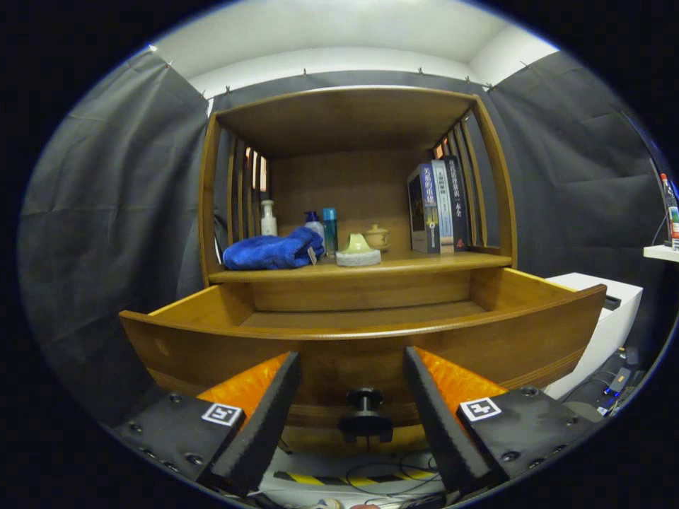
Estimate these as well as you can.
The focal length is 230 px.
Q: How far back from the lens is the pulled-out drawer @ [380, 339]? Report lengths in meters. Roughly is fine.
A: 0.14 m.
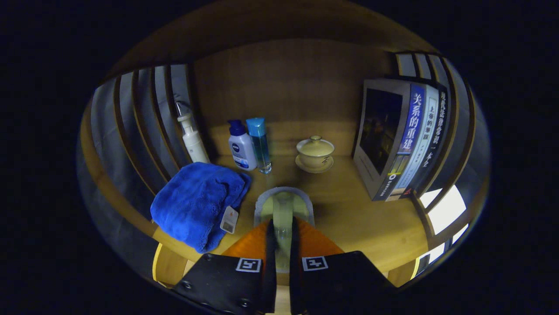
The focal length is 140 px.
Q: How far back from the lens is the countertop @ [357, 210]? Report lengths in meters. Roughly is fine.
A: 0.23 m.
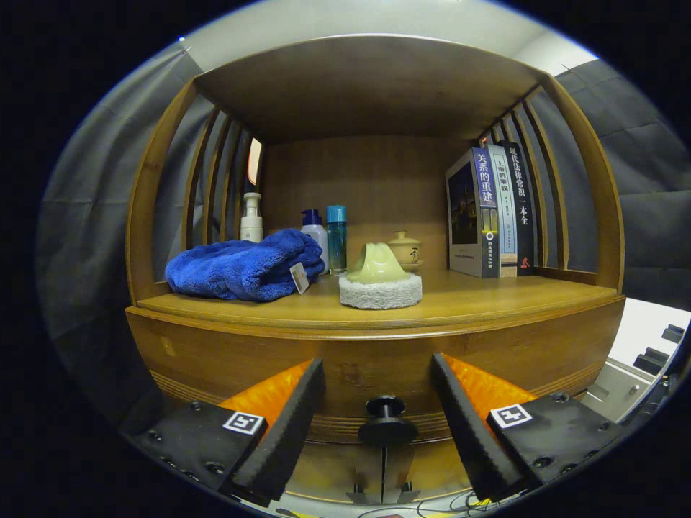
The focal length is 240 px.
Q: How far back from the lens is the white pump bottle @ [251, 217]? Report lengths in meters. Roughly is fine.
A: 0.45 m.
